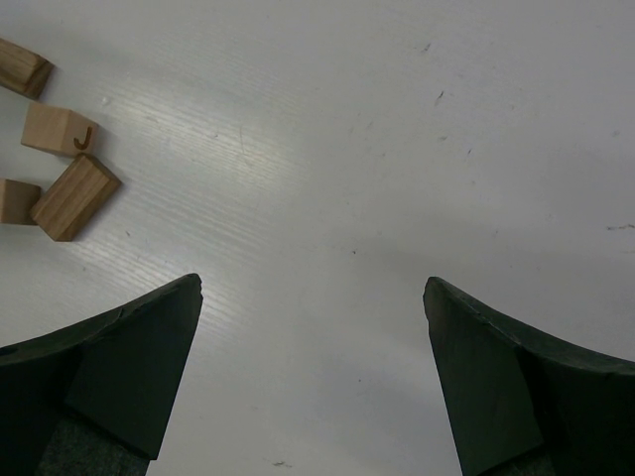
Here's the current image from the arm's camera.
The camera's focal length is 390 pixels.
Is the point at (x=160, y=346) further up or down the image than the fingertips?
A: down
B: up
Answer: A: down
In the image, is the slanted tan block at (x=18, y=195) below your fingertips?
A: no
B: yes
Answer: A: no
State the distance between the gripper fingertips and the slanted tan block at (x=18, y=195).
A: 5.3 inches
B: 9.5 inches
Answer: B: 9.5 inches
